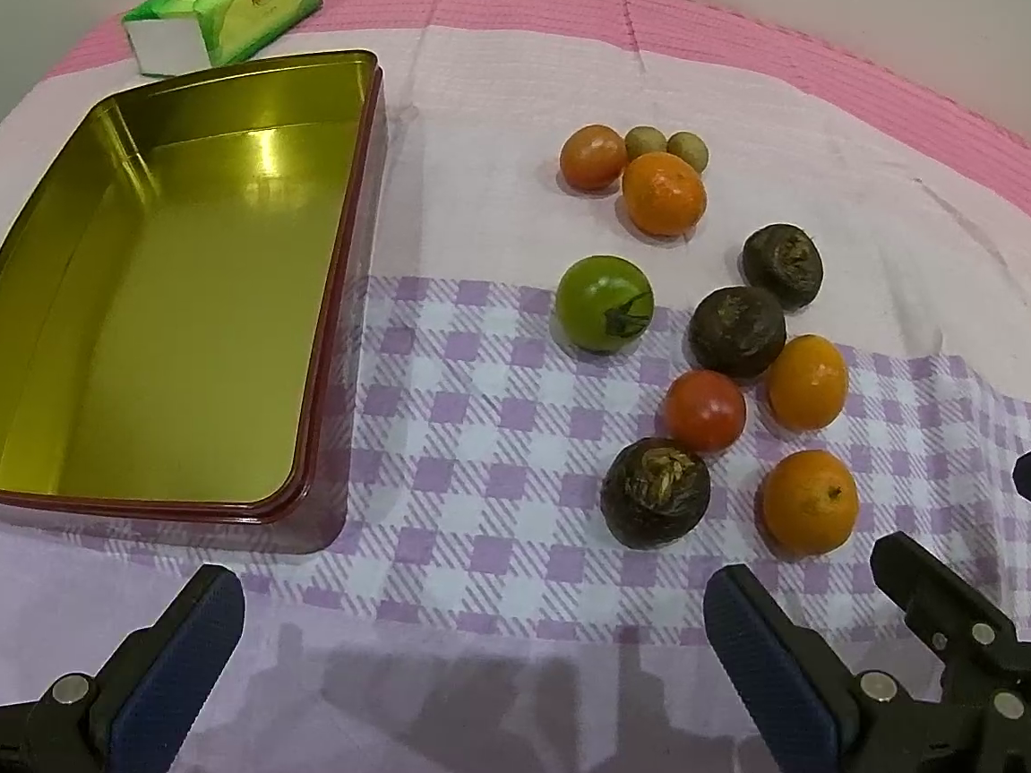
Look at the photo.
If a box is put right beside the green tomato @ column 604, row 304 on its left-hand side in the picture, is it horizontally closer to the green tissue pack @ column 227, row 8 than the green tomato @ column 604, row 304 is?
yes
If the green tissue pack @ column 227, row 8 were nudged slightly to the right from the camera's view, would the green tissue pack @ column 227, row 8 and the orange-red tomato @ column 592, row 158 end up further apart or closer together?
closer together
If the lens is focused on the green tissue pack @ column 227, row 8, should I tell the photographer to turn the focus farther or nearer to sharpen the red tomato @ column 704, row 411?
nearer
Suppose the picture is rotated 270 degrees counterclockwise. Is the empty gold-lined maroon tin @ column 156, row 304 then in the bottom or top half?
top
